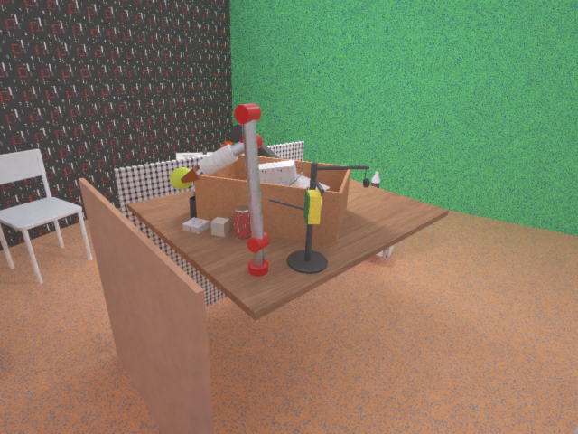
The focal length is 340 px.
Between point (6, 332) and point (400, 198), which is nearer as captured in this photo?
point (400, 198)

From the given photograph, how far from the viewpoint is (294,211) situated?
131.5 cm

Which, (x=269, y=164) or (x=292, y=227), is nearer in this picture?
(x=292, y=227)

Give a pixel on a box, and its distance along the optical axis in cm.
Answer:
[278,172], 153.2 cm

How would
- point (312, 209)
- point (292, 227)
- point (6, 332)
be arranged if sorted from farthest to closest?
point (6, 332), point (292, 227), point (312, 209)

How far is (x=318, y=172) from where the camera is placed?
5.362 ft

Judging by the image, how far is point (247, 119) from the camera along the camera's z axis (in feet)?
3.036

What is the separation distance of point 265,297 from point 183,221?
25.50 inches

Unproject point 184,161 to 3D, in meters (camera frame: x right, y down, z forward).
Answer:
(-0.564, -0.300, 1.825)

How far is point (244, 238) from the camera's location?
1347 mm

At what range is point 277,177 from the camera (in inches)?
60.92

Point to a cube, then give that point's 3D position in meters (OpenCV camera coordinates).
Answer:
(219,226), at (-0.276, 0.038, 1.347)

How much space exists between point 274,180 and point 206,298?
1.108 metres

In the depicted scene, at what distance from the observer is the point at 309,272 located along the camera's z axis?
1.137 m

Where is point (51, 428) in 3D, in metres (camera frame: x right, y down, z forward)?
(-1.055, 0.934, 1.495)

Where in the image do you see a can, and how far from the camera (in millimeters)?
(242, 221), 1316 millimeters

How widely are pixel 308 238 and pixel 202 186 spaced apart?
51.4cm

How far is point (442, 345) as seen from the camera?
204.5cm

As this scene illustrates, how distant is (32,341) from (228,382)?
3.919 feet

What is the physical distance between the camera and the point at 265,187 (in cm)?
130.9
